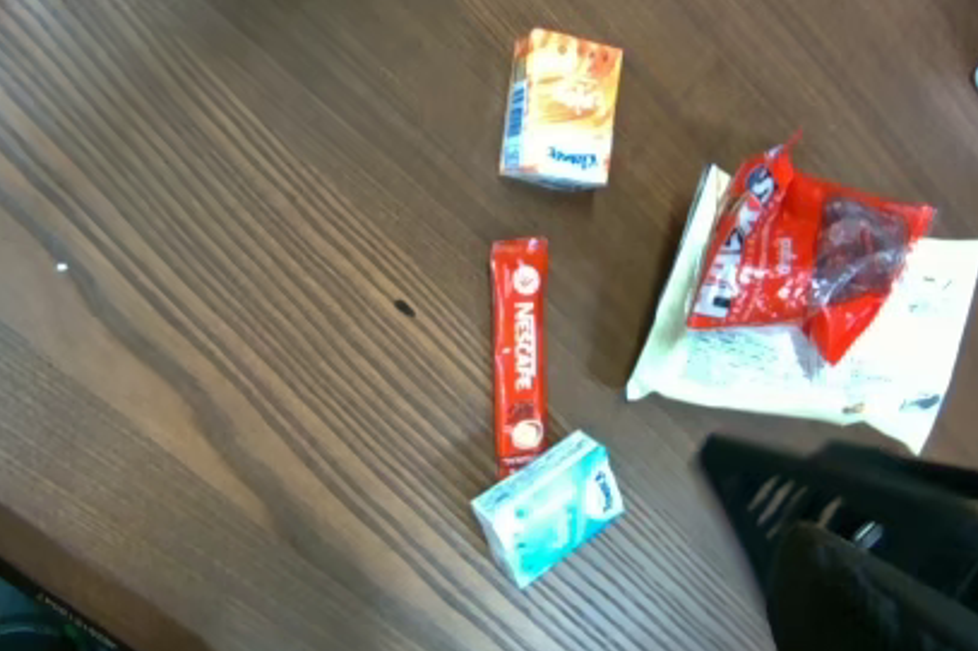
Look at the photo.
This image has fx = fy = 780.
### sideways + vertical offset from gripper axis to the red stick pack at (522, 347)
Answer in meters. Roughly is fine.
0.08 right / 0.14 down

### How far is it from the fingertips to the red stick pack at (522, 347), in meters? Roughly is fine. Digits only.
0.33

